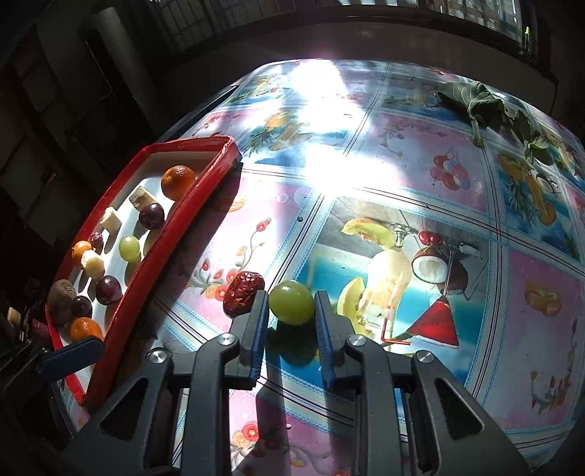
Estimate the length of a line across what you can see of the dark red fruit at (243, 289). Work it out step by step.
Physical span: about 3.0 cm
Opposite edges: (228, 316), (255, 272)
Span in the image = sqrt((255 - 228)^2 + (316 - 272)^2) = 52 px
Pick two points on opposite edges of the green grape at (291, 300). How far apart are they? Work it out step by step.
Physical span: about 2.4 cm
Opposite edges: (291, 280), (291, 325)
Span in the image = 325 - 280 = 45 px
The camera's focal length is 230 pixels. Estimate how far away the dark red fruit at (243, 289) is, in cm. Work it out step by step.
Depth = focal length * physical span / span in the image = 230 * 3.0 / 52 = 13.3 cm
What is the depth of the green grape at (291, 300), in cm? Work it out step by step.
Depth = focal length * physical span / span in the image = 230 * 2.4 / 45 = 12.3 cm
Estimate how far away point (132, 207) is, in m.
0.24
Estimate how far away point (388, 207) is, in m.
0.15
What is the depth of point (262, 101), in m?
0.32
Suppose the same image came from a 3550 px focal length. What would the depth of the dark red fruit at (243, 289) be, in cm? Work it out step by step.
Depth = focal length * physical span / span in the image = 3550 * 3.0 / 52 = 204.8 cm
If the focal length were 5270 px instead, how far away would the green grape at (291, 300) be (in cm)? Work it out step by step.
Depth = focal length * physical span / span in the image = 5270 * 2.4 / 45 = 281.1 cm
